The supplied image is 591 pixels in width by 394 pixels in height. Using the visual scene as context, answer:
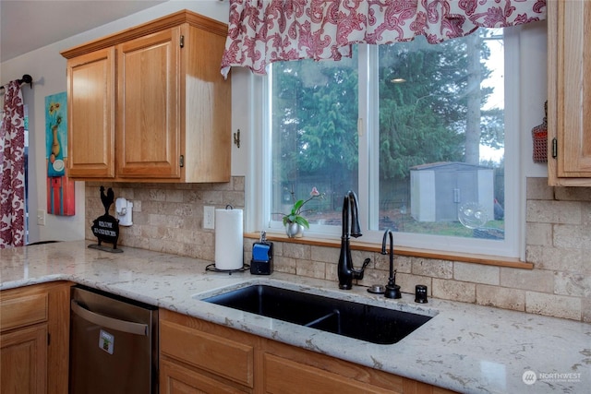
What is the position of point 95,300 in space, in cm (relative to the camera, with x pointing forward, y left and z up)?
(183, 88, -45)

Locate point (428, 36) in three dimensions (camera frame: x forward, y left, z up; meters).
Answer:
(1.51, -0.48, 0.58)

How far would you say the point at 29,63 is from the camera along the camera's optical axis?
3596 mm

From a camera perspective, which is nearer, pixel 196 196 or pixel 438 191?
pixel 438 191

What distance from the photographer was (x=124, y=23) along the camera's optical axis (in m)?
2.76

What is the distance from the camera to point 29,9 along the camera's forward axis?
8.80 feet

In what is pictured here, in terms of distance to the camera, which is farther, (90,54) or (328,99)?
(90,54)

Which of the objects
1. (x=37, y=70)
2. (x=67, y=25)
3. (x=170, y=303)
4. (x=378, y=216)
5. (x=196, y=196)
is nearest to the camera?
(x=170, y=303)

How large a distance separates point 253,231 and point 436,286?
973 mm

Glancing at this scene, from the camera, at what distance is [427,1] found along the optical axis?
1.51 m

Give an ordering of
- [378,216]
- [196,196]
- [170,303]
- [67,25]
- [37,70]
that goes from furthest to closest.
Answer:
1. [37,70]
2. [67,25]
3. [196,196]
4. [378,216]
5. [170,303]

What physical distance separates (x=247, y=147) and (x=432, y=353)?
141 centimetres

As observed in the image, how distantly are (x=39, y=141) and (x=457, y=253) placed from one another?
3.48 m

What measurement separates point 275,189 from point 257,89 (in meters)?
0.53

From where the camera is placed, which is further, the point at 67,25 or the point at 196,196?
the point at 67,25

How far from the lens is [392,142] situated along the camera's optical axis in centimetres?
179

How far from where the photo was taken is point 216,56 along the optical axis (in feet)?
7.02

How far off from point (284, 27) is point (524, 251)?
53.0 inches

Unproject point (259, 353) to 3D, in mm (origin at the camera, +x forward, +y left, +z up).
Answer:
(1317, 112, -495)

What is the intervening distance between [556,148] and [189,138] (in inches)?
59.7

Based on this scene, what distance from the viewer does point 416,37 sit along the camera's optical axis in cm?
173

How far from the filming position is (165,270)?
2.05 m

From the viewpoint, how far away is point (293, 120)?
211 cm
